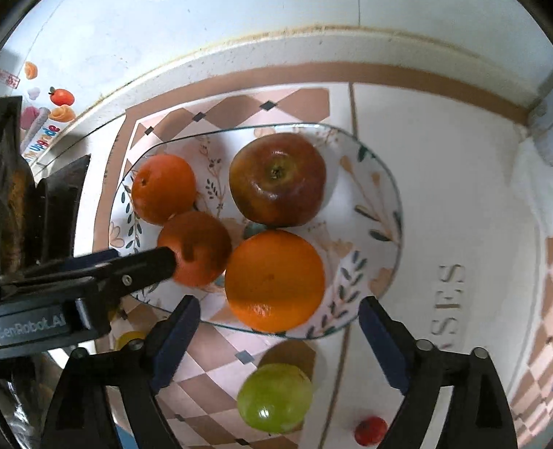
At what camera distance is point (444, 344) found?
130 millimetres

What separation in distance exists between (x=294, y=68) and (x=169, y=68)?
15.5 cm

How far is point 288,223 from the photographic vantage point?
139 millimetres

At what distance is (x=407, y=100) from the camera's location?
171 mm

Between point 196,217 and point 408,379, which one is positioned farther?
point 196,217

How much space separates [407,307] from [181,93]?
13.66 inches

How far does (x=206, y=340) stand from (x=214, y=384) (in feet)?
0.163

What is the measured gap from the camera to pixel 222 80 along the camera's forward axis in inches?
8.93

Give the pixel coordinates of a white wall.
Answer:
[207, 19]

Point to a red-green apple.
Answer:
[278,177]

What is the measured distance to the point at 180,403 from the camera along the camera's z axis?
0.585 ft

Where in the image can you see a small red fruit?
[371, 429]

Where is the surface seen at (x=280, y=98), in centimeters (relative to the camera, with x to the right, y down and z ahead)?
(0.4, -12.9, 20.4)

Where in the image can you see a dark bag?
(7, 193)

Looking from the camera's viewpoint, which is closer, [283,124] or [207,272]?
[207,272]

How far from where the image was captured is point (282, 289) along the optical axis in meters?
0.116

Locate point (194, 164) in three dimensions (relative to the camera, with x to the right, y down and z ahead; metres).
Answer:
(-0.078, -0.058, 0.200)

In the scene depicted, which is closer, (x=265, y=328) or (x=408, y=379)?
(x=408, y=379)

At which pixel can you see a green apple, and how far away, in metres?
(275,397), 0.118 metres

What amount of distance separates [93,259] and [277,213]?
15.5 cm

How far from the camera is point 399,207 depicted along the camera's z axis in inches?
5.27

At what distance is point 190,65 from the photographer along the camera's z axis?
0.672 ft
